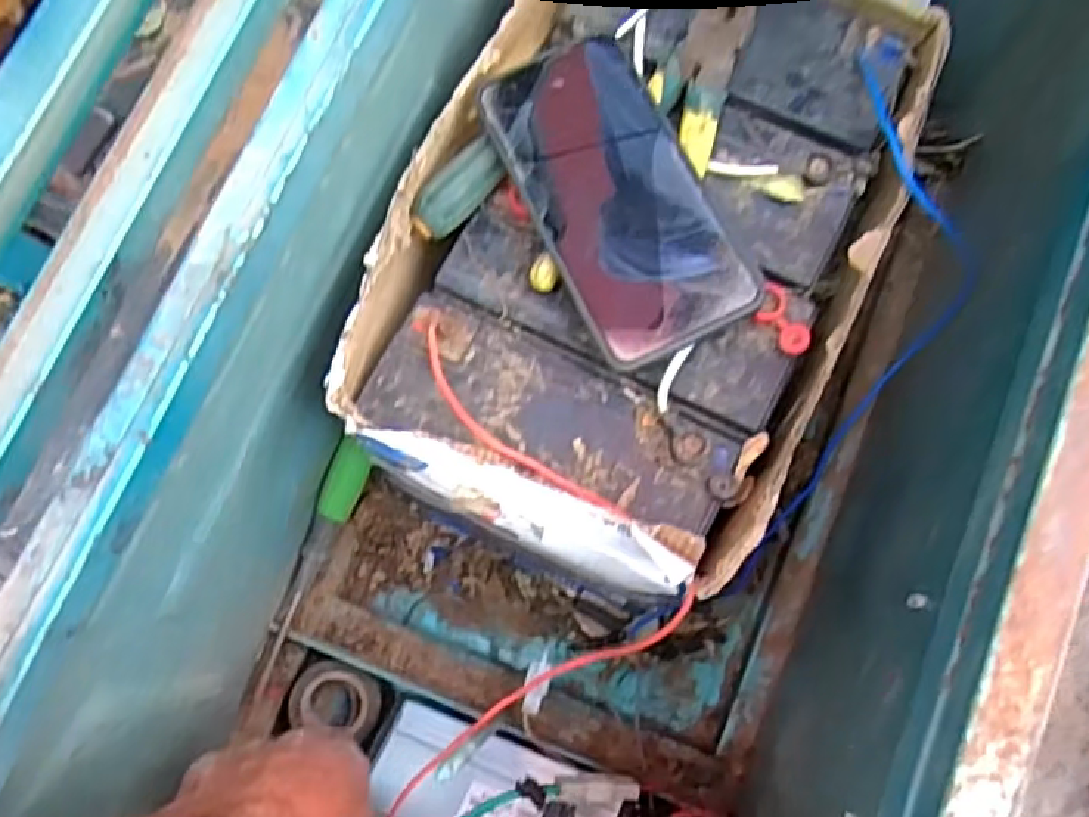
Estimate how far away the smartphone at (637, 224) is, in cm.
40.4
